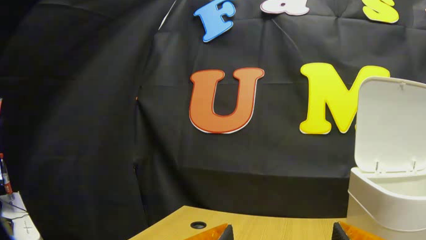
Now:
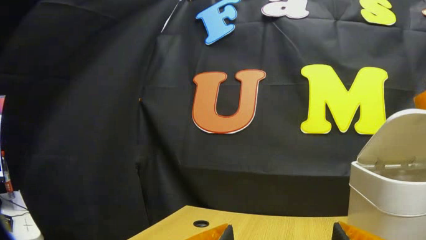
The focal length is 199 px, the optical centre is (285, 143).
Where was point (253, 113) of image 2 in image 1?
[251, 113]
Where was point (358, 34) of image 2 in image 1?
[360, 32]
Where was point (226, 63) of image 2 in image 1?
[224, 61]
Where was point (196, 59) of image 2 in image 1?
[193, 57]
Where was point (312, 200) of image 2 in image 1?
[311, 201]
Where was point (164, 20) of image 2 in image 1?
[162, 17]
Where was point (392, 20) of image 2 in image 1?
[395, 18]
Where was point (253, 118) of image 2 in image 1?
[251, 118]
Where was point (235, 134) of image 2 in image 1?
[232, 134]
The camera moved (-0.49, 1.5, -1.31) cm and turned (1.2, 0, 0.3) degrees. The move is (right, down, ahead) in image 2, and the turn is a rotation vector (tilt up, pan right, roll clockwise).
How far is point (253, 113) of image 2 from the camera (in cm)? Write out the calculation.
Match in image 1: (251, 113)
Lens distortion: too large to triangulate
Depth ≈ 69.2 cm
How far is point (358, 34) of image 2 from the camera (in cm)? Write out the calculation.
Match in image 1: (360, 32)
Lens distortion: too large to triangulate
Depth ≈ 67.0 cm
